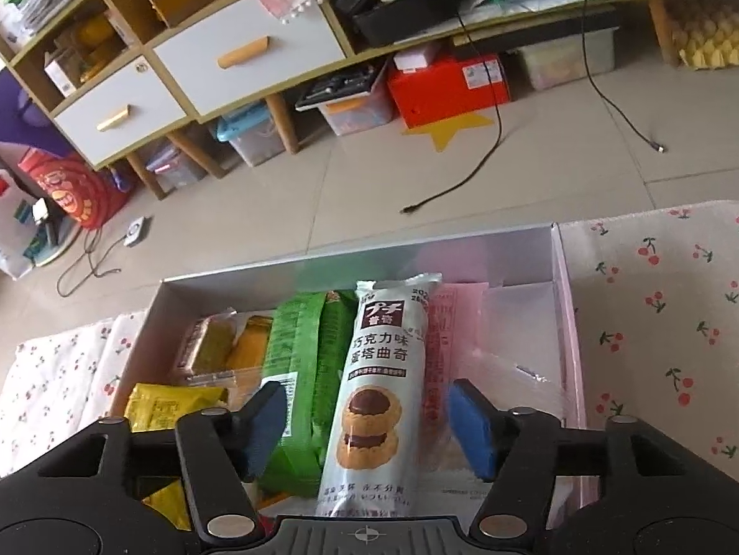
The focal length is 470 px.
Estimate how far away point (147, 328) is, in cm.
27.4
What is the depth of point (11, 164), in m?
1.334
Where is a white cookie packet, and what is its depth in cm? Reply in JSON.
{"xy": [368, 471], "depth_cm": 14.7}
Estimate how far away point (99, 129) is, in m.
0.959
